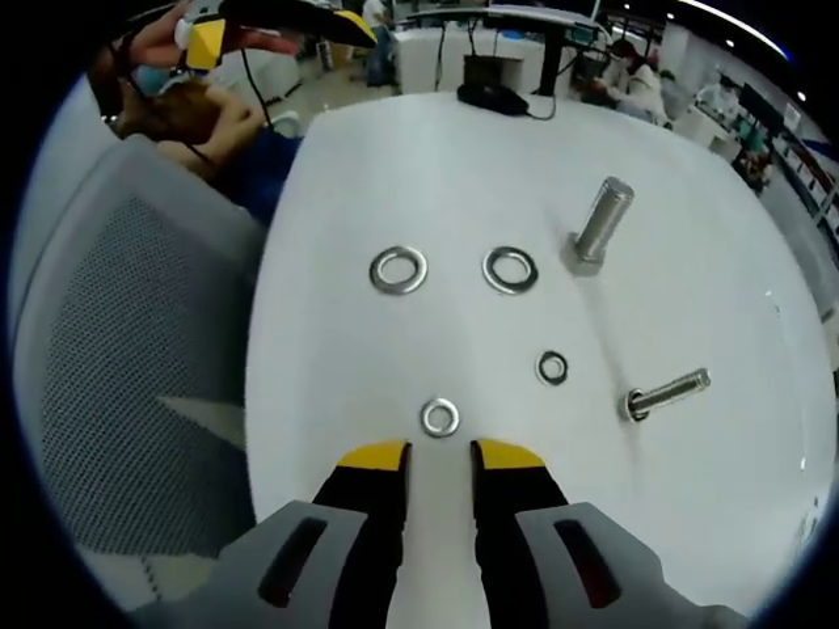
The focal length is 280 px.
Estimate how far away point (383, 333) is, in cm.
15.2
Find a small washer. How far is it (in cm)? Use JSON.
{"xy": [502, 252], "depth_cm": 17.4}
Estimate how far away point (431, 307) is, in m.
0.158
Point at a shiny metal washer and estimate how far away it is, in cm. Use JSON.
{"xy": [397, 252], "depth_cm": 17.8}
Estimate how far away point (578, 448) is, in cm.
11.7
